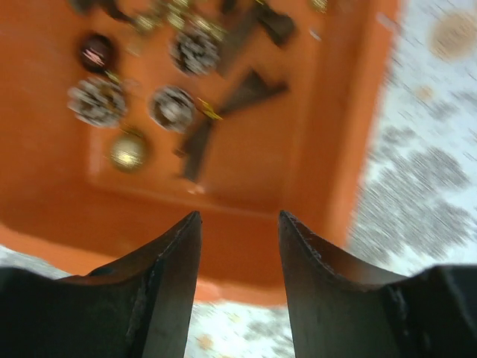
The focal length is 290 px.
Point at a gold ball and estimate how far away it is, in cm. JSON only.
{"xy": [130, 151], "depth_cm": 29.0}
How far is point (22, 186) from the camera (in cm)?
24.6
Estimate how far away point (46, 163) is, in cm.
26.6
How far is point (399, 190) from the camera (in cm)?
27.7
